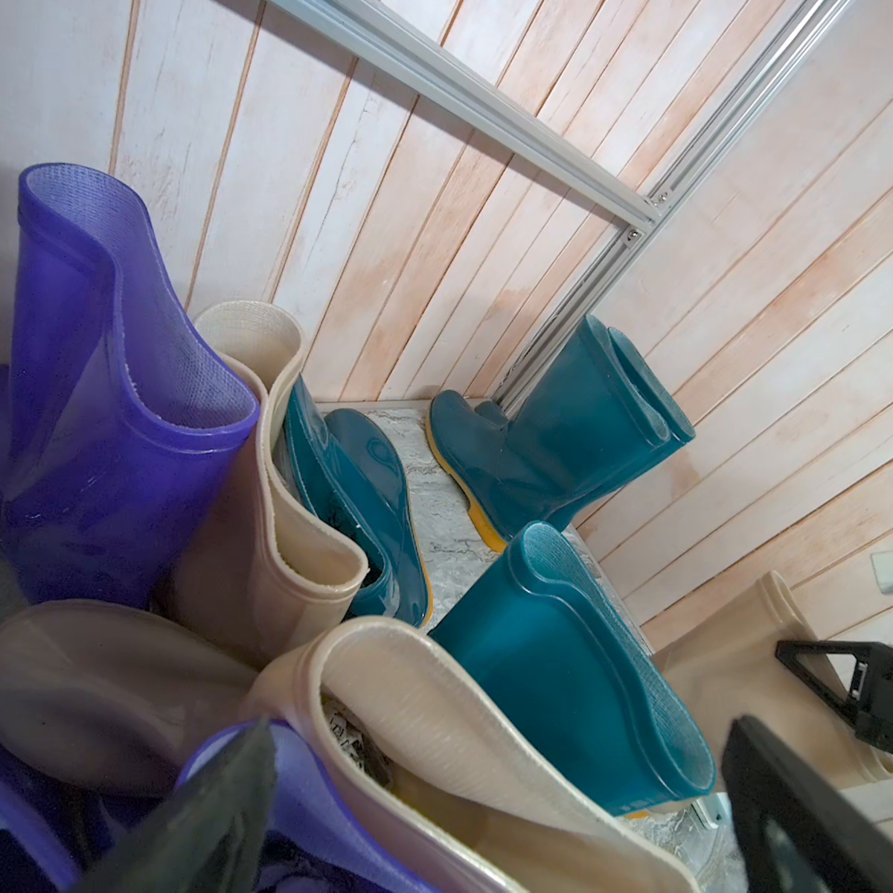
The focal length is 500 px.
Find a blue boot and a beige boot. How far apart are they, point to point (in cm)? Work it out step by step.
Blue boot: pixel (599, 423), depth ≈ 54.2 cm
Beige boot: pixel (723, 671), depth ≈ 46.2 cm
Difference in the image plane ≈ 24.1 cm
Depth difference = 54.2 − 46.2 = 8.0 cm
Straight-line distance = √(difference in the image plane² + depth difference²) = √(24.1² + 8.0²) = 25.4 cm
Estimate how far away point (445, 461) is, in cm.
67.8
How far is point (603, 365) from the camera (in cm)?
53.4
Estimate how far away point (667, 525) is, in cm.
79.7
